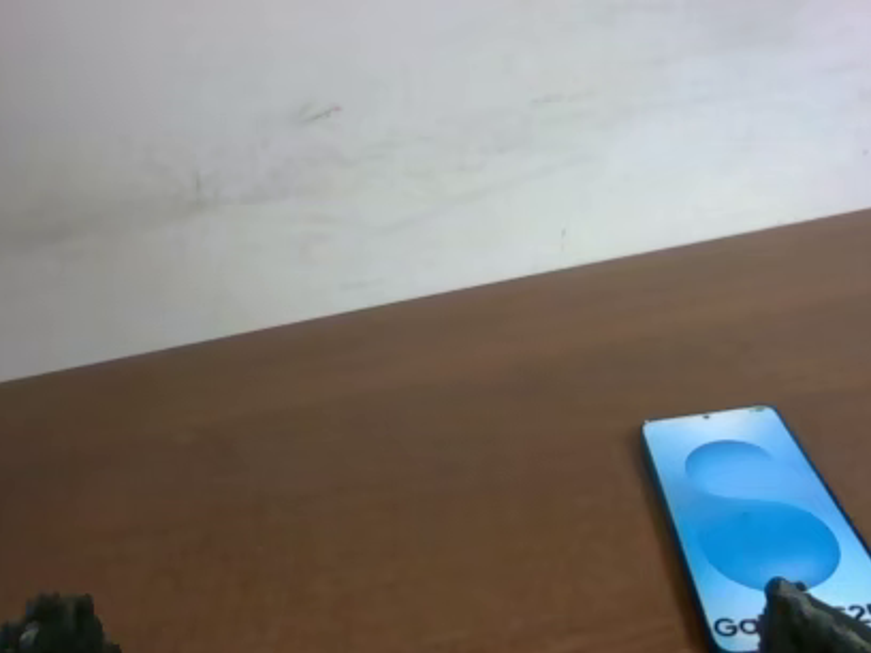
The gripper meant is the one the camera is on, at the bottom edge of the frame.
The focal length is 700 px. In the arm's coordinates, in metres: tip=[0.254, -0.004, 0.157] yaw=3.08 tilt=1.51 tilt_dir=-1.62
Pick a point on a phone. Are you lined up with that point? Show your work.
Phone: pixel (761, 526)
Spot straight below the gripper: below the image
Error right in the image ~ 0.120 m
Error up in the image ~ 0.175 m
Image right, in the arm's axes = (cos(yaw), sin(yaw)) = (cos(3.08), sin(3.08)) = (-0.998, 0.062)
Image up, in the arm's axes = (-sin(yaw), cos(yaw)) = (-0.062, -0.998)
Move = error right * image right + error up * image up = 0.120 * (-0.998, 0.062) + 0.175 * (-0.062, -0.998) = (-0.131, -0.167) m
Goal = tip + move = (0.254, -0.004) + (-0.131, -0.167) = (0.123, -0.171) m
Distance to move = sqrt((-0.131)**2 + (-0.167)**2) = 0.212 m
Lined up (within 0.02 m)? 0.212 >= 0.02, so no
